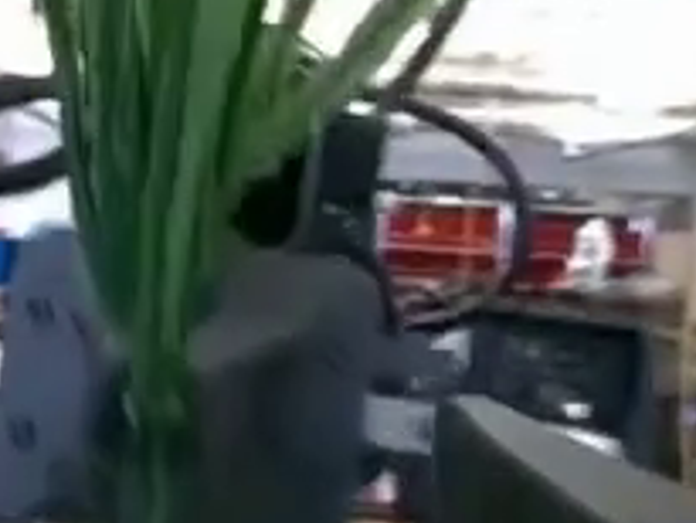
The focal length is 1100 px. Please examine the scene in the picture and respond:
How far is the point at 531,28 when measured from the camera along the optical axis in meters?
5.199

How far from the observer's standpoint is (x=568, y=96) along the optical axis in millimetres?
5247

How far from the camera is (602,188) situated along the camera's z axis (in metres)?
5.319

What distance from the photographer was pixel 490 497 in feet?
0.316

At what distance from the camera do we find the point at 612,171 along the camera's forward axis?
209.00 inches

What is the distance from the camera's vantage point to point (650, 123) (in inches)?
208.23

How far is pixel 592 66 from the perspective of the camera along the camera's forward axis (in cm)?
523.2

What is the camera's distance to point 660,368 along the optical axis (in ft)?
0.806

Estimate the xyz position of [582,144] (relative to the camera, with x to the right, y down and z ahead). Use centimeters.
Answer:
(99.3, -52.1, 528.3)

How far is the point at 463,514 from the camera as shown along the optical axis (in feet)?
0.332

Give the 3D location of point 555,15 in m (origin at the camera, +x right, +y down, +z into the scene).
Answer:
(0.865, -1.083, 5.196)
